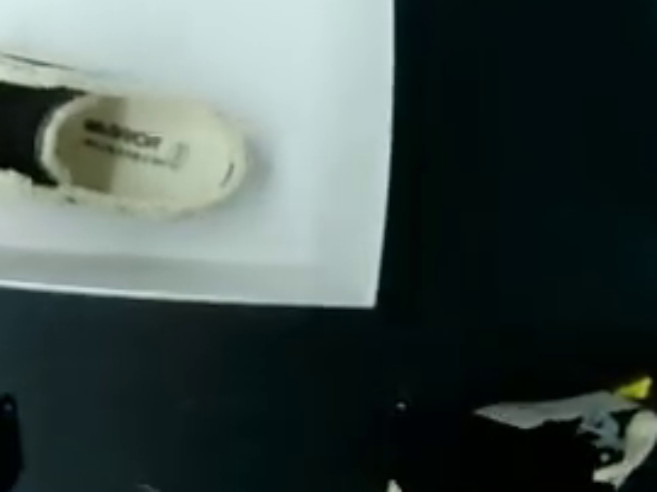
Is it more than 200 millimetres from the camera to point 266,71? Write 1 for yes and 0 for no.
1
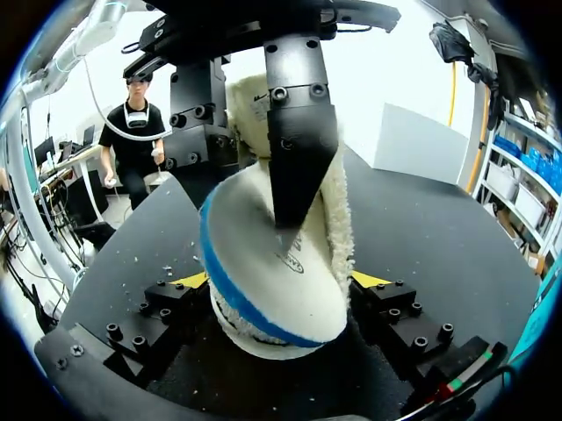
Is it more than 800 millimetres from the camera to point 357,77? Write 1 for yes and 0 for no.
1
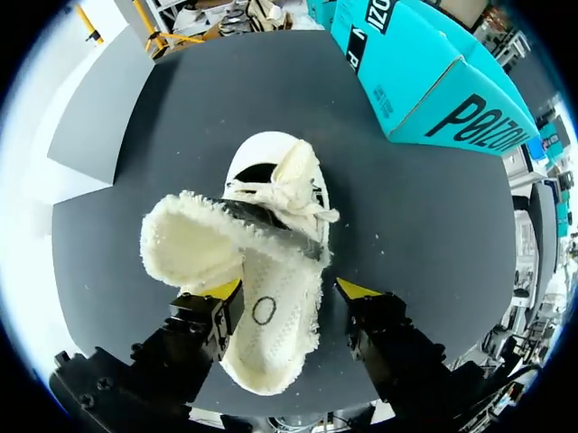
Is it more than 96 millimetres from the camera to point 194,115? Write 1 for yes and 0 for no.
1
